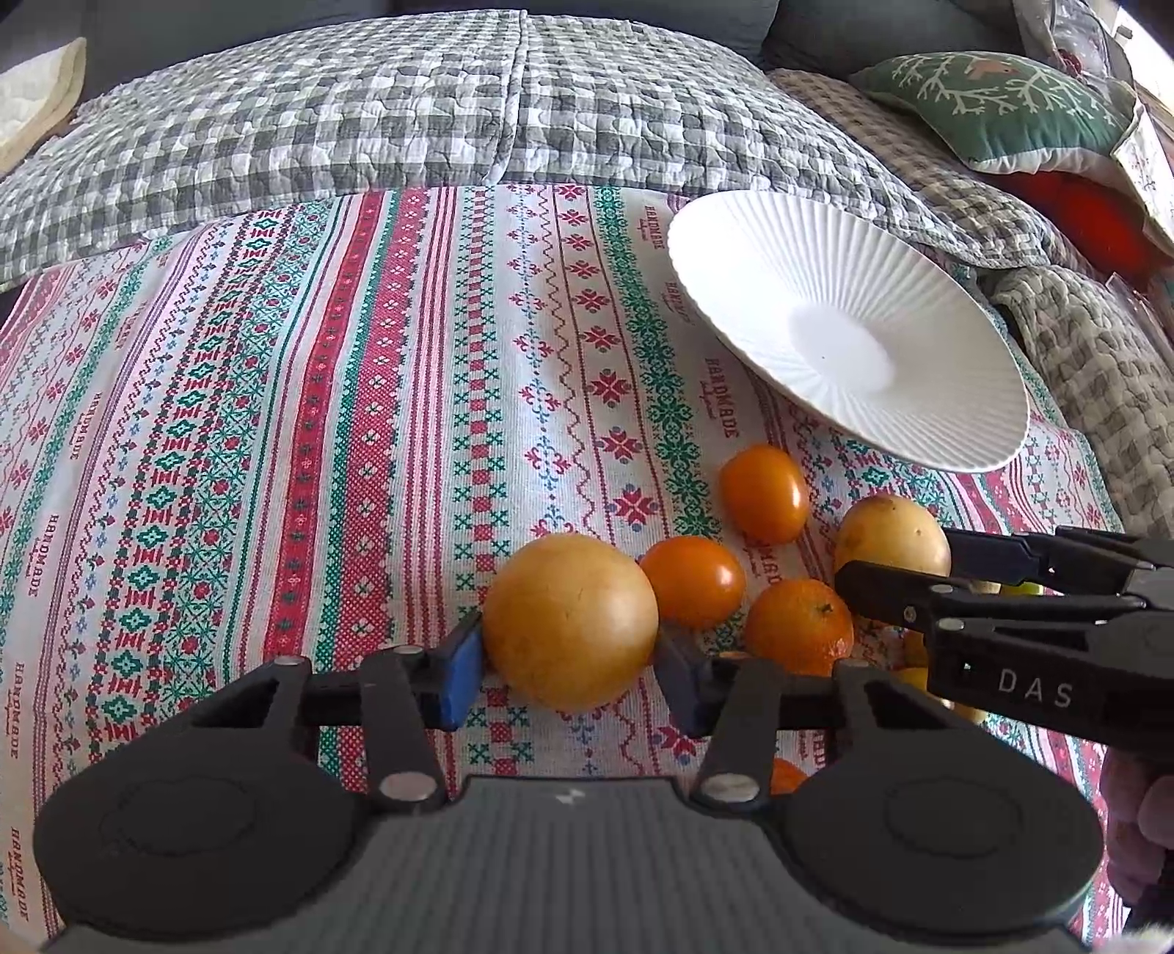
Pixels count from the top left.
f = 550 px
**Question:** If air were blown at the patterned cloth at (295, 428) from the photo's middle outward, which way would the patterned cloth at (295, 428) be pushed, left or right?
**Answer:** left

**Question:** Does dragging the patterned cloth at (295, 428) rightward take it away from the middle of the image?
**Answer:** no

